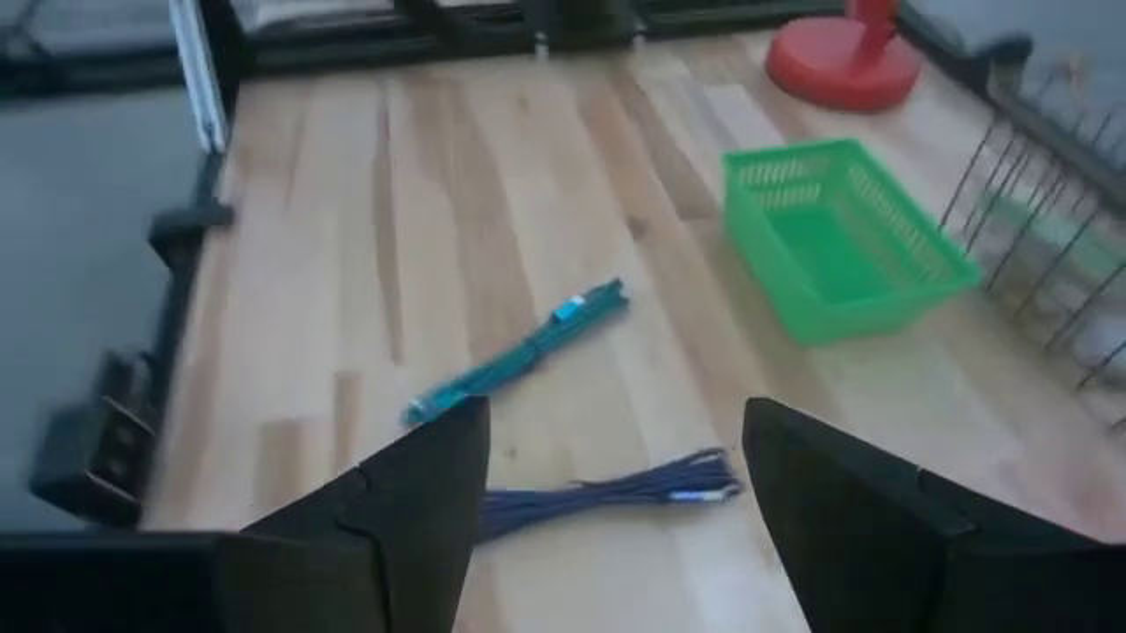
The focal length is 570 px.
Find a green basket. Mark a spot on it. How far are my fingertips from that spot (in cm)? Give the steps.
Where the fingertips would meet: at (619, 417), depth ≈ 10.9 cm
Green basket: at (845, 238), depth ≈ 44.1 cm
Ahead = object depth − fingertip depth = 44.1 − 10.9 = 33.2 cm
Right of the fingertips ≈ 20.8 cm
Down from the fingertips ≈ -8.2 cm
Total distance = √(ahead² + right² + down²) = √(33.2² + 20.8² + (-8.2)²) = 40.0 cm
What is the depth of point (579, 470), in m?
0.325
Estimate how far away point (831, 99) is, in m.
0.555
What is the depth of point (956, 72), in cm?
59.8
